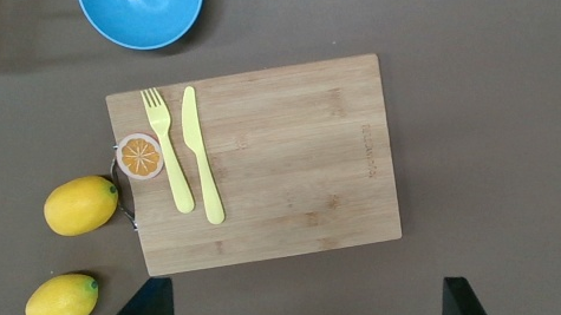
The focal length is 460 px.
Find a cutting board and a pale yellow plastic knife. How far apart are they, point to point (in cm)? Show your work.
Cutting board: at (295, 136), depth ≈ 55.8 cm
Pale yellow plastic knife: at (190, 124), depth ≈ 54.9 cm
Gap in the image plane ≈ 12.6 cm
Depth gap = 55.8 - 54.9 = 0.9 cm
Total distance = sqrt(gap in the image plane^2 + depth gap^2) = sqrt(12.6^2 + 0.9^2) = 12.6 cm
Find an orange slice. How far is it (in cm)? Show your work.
Pixel: (138, 151)
Edge pixels: (116, 156), (162, 156)
Span in pixels = 162 - 116 = 46 px
Real span ≈ 5.6 cm
Depth = focal length * real span / span in pixels = 460 * 5.6 / 46 = 56.0 cm
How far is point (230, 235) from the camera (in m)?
0.577
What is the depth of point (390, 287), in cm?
60.8
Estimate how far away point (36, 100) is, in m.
0.554
